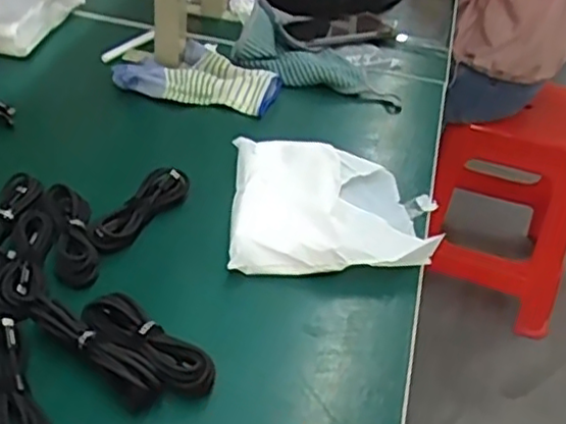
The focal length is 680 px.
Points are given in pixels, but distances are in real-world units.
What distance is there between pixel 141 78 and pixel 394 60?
0.336 m

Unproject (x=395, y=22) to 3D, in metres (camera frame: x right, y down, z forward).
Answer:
(0.157, -0.264, 0.958)

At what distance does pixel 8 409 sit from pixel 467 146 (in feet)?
4.165

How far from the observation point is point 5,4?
81.3cm

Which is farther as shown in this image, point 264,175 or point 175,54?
point 175,54

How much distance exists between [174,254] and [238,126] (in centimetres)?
21.8

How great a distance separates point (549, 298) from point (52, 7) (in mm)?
1270

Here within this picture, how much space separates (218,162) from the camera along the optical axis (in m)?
0.746

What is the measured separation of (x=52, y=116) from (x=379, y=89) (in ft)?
1.266

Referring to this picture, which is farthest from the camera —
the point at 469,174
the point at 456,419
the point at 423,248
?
the point at 469,174

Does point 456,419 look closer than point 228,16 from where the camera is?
No

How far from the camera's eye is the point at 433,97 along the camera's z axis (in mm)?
830

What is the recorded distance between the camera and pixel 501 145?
1.408 metres

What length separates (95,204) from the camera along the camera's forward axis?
77.8 centimetres

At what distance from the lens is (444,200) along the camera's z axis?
189.7 cm

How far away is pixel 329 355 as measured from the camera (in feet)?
1.634

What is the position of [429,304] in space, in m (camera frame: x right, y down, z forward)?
(0.319, 0.201, 1.493)

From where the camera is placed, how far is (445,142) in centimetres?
160.4

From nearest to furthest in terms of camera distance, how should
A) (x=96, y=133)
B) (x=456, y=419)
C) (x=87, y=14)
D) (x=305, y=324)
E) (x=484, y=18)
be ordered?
(x=305, y=324)
(x=96, y=133)
(x=87, y=14)
(x=484, y=18)
(x=456, y=419)

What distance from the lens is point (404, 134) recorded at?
761 mm

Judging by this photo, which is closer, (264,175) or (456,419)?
(264,175)

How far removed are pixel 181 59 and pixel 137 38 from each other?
0.192 feet

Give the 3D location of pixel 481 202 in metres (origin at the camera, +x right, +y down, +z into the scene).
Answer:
(0.546, -0.027, 1.886)
